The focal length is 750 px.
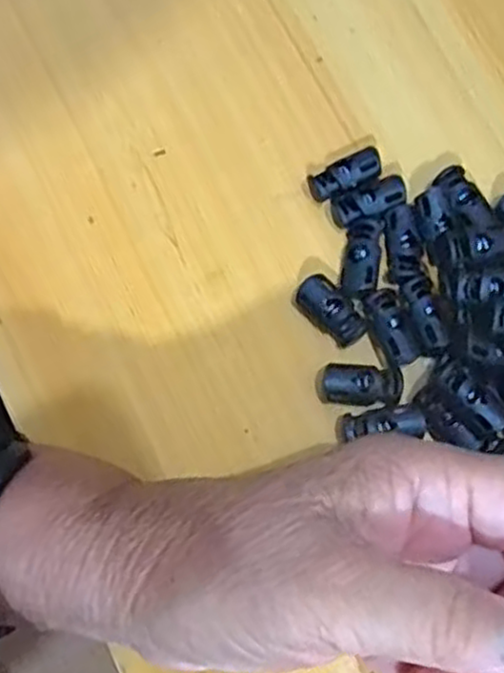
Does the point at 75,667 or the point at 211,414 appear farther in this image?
the point at 75,667

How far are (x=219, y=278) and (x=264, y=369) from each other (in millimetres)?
39

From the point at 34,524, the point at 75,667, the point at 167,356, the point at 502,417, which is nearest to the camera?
the point at 34,524

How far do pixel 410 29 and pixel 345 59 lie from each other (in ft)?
0.101

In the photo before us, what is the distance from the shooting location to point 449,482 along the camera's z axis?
0.191 meters

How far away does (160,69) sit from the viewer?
0.308 metres

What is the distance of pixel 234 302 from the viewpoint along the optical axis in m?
0.277

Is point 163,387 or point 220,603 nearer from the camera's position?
point 220,603

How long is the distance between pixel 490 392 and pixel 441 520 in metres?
0.068

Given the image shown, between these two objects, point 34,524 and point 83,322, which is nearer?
point 34,524

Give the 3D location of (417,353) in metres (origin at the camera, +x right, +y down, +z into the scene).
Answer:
(0.057, 0.006, 0.257)

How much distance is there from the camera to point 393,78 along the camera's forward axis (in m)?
0.301

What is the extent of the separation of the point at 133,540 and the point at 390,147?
7.10 inches

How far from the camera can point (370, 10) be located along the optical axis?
1.024ft

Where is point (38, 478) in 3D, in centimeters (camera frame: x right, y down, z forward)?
(-5.8, 3.9, 20.6)

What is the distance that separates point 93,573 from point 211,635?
3.7 cm

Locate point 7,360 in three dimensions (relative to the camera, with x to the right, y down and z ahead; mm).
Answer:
(-87, 9, 272)

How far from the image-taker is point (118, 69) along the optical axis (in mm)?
310

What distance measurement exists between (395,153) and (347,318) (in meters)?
0.072

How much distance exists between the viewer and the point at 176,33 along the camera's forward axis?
12.28 inches

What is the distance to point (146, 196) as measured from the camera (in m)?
0.289

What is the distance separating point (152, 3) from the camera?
0.318 meters

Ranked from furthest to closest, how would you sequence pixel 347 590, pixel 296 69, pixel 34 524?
1. pixel 296 69
2. pixel 34 524
3. pixel 347 590
